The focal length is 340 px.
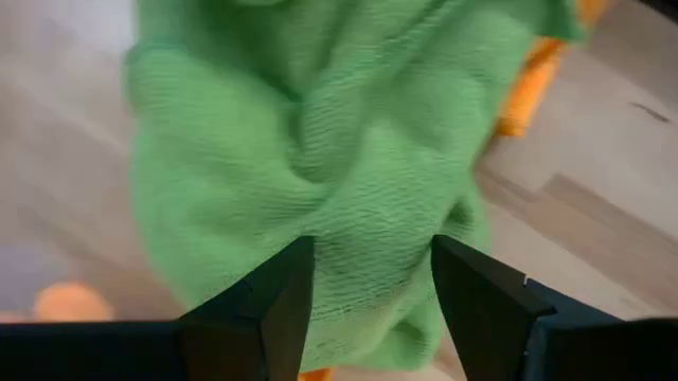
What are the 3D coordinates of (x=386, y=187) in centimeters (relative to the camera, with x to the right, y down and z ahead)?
(1.2, -0.1, 10.3)

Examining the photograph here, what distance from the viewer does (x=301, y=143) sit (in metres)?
0.11

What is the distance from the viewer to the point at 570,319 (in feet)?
0.19

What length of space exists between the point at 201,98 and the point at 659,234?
19.0cm

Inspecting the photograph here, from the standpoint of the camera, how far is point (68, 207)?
19.8 cm

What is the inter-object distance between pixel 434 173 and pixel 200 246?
0.07m

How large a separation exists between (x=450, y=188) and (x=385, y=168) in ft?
0.07

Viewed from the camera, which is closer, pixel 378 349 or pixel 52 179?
pixel 378 349

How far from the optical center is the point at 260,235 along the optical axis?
107 mm

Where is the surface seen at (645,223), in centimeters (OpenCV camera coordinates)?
(13.0, 1.4, 14.8)

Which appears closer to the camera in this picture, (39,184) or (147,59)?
(147,59)

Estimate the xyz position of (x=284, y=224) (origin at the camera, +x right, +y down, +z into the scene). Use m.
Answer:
(-0.019, 0.011, 0.107)

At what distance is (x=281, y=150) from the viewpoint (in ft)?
0.35

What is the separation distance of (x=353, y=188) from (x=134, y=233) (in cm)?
15.4

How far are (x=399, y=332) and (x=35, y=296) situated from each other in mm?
228

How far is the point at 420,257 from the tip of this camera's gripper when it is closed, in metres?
0.01

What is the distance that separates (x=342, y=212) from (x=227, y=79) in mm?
54

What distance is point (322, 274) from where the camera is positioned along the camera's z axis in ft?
0.35

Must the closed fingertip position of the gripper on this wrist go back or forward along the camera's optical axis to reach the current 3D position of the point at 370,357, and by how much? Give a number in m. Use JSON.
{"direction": "forward", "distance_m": 0.046}

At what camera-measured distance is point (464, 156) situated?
10.7 centimetres

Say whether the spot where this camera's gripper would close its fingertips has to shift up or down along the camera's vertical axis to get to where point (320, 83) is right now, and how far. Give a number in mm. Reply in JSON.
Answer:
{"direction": "up", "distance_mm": 51}

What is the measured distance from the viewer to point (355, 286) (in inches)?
4.33

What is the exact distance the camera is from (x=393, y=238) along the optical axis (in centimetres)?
10.5

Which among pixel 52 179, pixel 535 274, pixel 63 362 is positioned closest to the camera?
pixel 63 362

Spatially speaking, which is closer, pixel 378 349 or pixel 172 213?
pixel 172 213

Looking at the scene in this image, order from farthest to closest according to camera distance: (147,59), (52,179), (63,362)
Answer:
(52,179) → (147,59) → (63,362)

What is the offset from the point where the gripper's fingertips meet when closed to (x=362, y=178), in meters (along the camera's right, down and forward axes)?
(-0.006, -0.022, -0.006)
